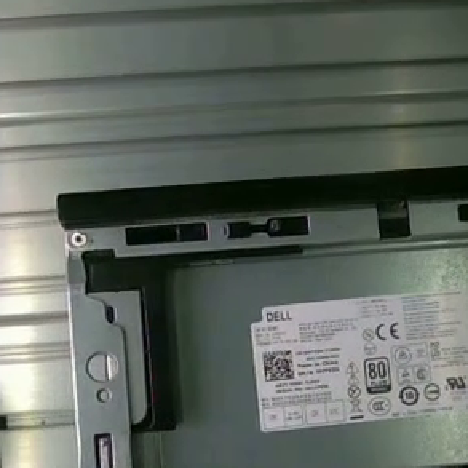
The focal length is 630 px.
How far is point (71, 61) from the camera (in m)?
0.378
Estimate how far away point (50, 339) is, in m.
0.371
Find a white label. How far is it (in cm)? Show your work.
Pixel: (371, 358)
Opposite edges: (360, 299), (372, 420)
Span in pixels = √((372 - 360)² + (420 - 299)²) = 122 px
Actual span ≈ 4.2 cm
Depth = focal length · actual span / span in pixels = 630 · 4.2 / 122 = 21.7 cm
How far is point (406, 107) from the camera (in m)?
0.382
